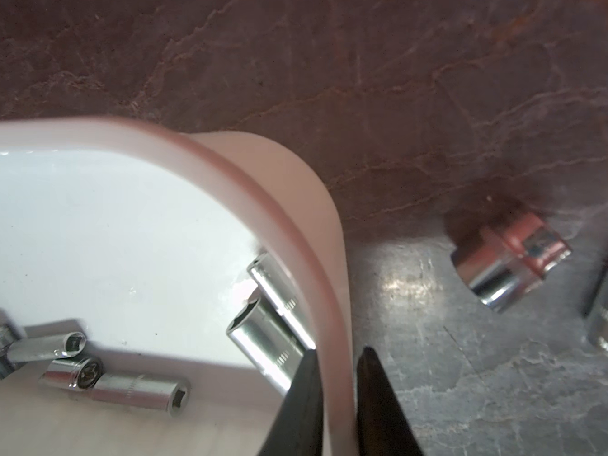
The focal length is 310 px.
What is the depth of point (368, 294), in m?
0.132
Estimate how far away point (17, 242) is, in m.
0.157
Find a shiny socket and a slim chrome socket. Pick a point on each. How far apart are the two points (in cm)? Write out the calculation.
Shiny socket: pixel (261, 334), depth ≈ 12.7 cm
Slim chrome socket: pixel (261, 270), depth ≈ 12.4 cm
Gap in the image plane ≈ 2.5 cm
Depth gap = 12.7 - 12.4 = 0.3 cm
Distance = sqrt(gap in the image plane^2 + depth gap^2) = sqrt(2.5^2 + 0.3^2) = 2.5 cm
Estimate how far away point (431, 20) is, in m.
0.098
